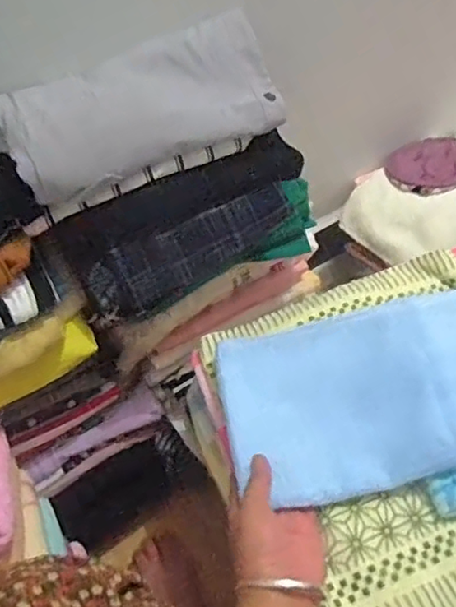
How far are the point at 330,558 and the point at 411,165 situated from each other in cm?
64.0

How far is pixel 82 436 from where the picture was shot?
0.726 metres

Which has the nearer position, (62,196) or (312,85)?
(62,196)

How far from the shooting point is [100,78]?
546 mm

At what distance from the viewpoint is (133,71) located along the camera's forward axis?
0.552 meters

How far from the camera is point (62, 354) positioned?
0.596m

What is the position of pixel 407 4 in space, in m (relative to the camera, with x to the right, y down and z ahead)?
(0.215, -0.358, 0.676)

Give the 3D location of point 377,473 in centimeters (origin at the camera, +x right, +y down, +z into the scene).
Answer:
(12.5, 14.2, 49.4)

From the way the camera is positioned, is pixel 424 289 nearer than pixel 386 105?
Yes

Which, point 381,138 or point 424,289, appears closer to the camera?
point 424,289

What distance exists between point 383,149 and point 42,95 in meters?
0.524

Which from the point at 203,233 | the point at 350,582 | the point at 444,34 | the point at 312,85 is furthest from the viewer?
the point at 312,85

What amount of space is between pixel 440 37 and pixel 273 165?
0.305 m

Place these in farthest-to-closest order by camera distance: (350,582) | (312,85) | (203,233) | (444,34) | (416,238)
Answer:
(416,238) → (312,85) → (444,34) → (203,233) → (350,582)

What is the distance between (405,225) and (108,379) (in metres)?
0.480

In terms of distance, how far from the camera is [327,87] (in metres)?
0.776

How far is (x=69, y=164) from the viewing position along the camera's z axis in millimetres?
507

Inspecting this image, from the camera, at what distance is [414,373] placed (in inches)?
20.59

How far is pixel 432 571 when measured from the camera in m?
0.463

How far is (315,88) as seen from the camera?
2.548 ft

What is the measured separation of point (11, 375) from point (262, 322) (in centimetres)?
25.2

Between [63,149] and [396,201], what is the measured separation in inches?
21.20

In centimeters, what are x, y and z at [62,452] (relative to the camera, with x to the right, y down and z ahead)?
(-19.5, 17.6, 71.4)
